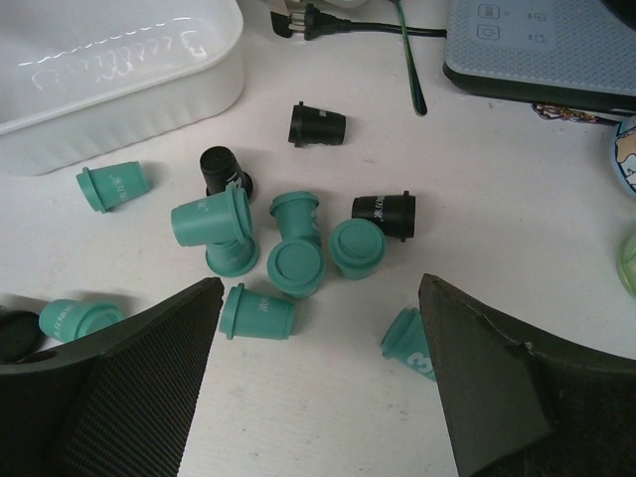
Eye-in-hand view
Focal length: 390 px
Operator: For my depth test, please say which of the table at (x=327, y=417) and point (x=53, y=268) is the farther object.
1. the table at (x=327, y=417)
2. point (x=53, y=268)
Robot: 2.
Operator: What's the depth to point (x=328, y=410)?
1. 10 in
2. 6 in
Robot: 1.
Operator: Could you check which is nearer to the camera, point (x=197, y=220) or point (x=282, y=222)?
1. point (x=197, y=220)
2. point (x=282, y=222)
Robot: 1.
